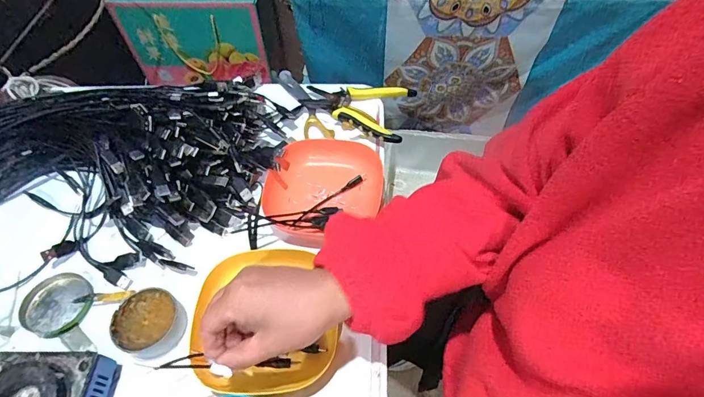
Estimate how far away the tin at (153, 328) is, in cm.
39.6
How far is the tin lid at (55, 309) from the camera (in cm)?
42.2
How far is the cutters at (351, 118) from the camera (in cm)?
57.1
